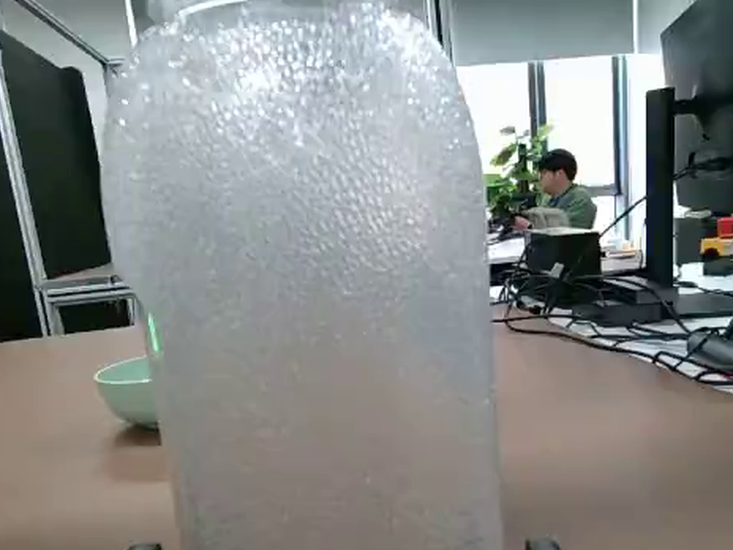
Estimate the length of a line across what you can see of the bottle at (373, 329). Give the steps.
Real size: about 7.0 cm
Endpoints: (161, 341), (489, 323)
Apparent size = sqrt((489 - 161)^2 + (341 - 323)^2) = 328 px
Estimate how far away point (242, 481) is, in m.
0.126
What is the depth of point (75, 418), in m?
0.662
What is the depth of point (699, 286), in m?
1.107
